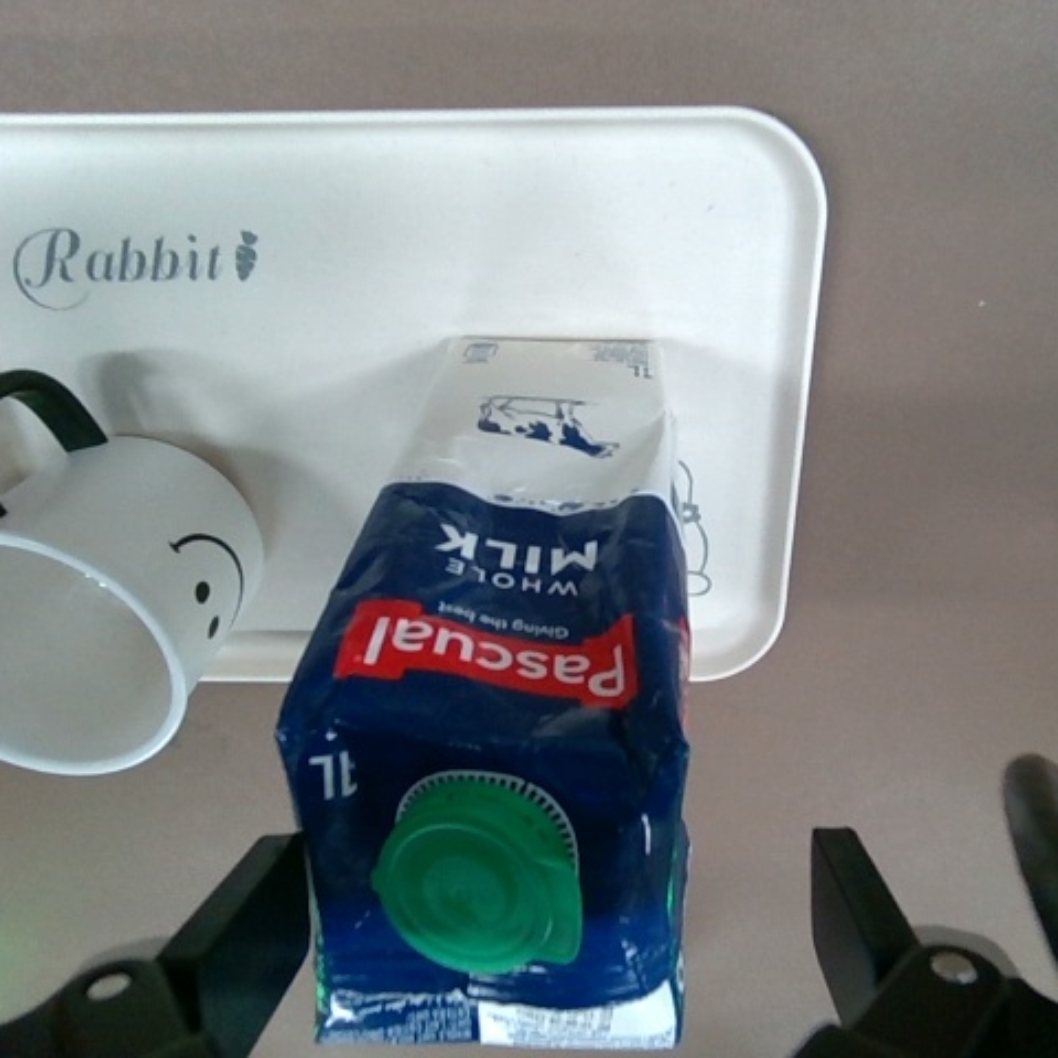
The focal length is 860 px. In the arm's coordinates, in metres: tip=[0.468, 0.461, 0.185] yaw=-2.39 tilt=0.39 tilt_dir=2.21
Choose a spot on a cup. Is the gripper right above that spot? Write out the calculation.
Cup: at (71, 618)
Going straight down, the gripper lands at: (559, 842)
Error right in the image ≈ -0.197 m
Error up in the image ≈ -0.047 m (measured parallel to the ground, though from here the point appears above the landing spot)
Image right, in the arm's axes = (cos(yaw), sin(yaw)) = (cos(-2.39), sin(-2.39)) = (-0.731, -0.683)
Image up, in the arm's axes = (-sin(yaw), cos(yaw)) = (0.683, -0.731)
Move = error right * image right + error up * image up = -0.197 * (-0.731, -0.683) + (-0.047) * (0.683, -0.731) = (0.112, 0.169) m
New position = tip + move = (0.468, 0.461) + (0.112, 0.169) = (0.580, 0.630) m
Distance to move = sqrt(0.112^2 + 0.169^2) = 0.203 m
Lined up (within 0.02 m)? 0.203 >= 0.02, so no
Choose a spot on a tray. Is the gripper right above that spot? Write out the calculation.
Tray: at (411, 221)
Going straight down, the gripper lands at: (559, 842)
Error right in the image ≈ -0.062 m
Error up in the image ≈ 0.086 m
Image right, in the arm's axes = (cos(yaw), sin(yaw)) = (cos(-2.39), sin(-2.39)) = (-0.731, -0.683)
Image up, in the arm's axes = (-sin(yaw), cos(yaw)) = (0.683, -0.731)
Move = error right * image right + error up * image up = -0.062 * (-0.731, -0.683) + 0.086 * (0.683, -0.731) = (0.104, -0.021) m
New position = tip + move = (0.468, 0.461) + (0.104, -0.021) = (0.572, 0.440) m
Distance to move = sqrt(0.104^2 + (-0.021)^2) = 0.106 m
Lined up (within 0.02 m)? 0.106 >= 0.02, so no
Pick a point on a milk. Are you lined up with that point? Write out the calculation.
Milk: at (501, 752)
Going straight down, the gripper lands at: (559, 842)
Error right in the image ≈ -0.007 m
Error up in the image ≈ 0.034 m
Image right, in the arm's axes = (cos(yaw), sin(yaw)) = (cos(-2.39), sin(-2.39)) = (-0.731, -0.683)
Image up, in the arm's axes = (-sin(yaw), cos(yaw)) = (0.683, -0.731)
Move = error right * image right + error up * image up = -0.007 * (-0.731, -0.683) + 0.034 * (0.683, -0.731) = (0.028, -0.020) m
New position = tip + move = (0.468, 0.461) + (0.028, -0.020) = (0.496, 0.441) m
Distance to move = sqrt(0.028^2 + (-0.020)^2) = 0.034 m
Lined up (within 0.02 m)? 0.034 >= 0.02, so no
